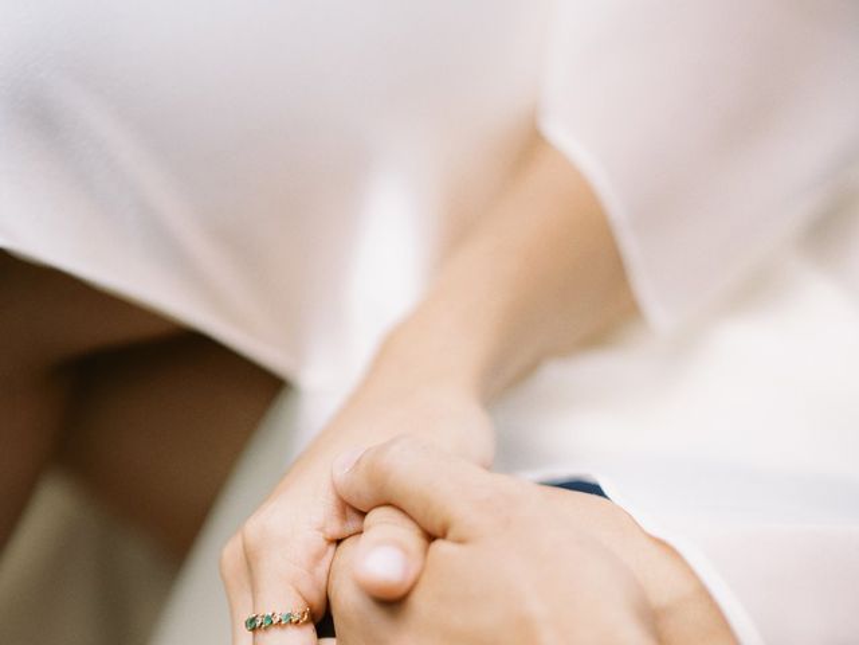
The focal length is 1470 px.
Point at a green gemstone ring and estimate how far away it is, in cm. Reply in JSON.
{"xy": [277, 620], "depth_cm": 42.7}
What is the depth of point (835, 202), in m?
0.537
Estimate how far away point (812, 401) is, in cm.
49.6
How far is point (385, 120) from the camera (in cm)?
51.7
